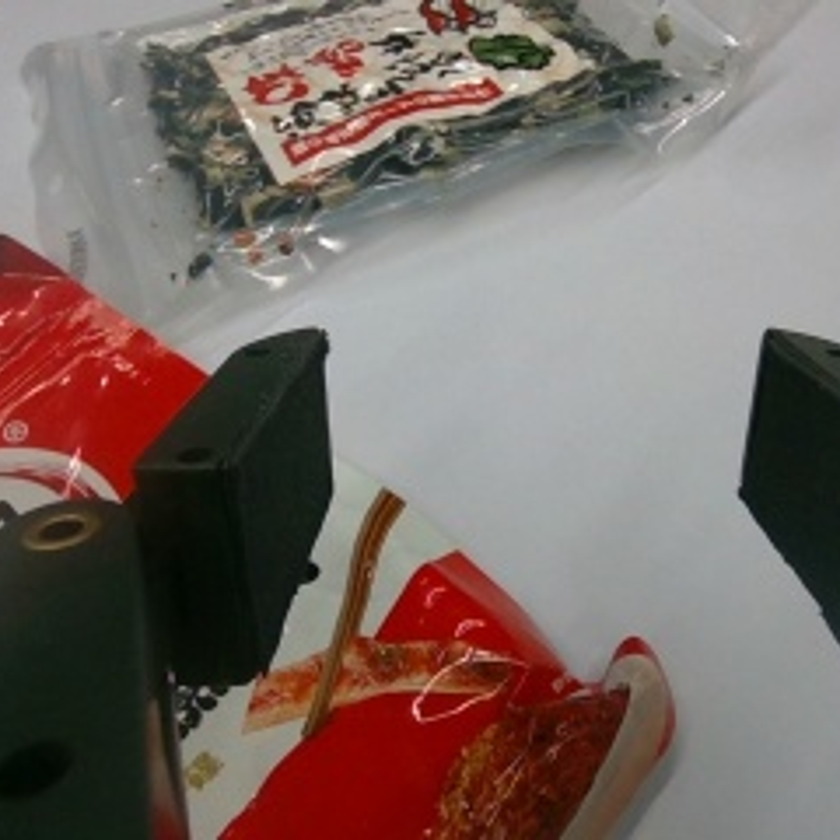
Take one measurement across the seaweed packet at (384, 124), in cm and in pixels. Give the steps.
True size ≈ 28.8 cm
Opposite edges: (40, 199), (775, 40)
Size in the image = √((775 − 40)² + (199 − 40)²) = 752 px
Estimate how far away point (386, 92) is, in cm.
26.6
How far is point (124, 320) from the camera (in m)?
0.197
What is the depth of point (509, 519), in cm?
18.0
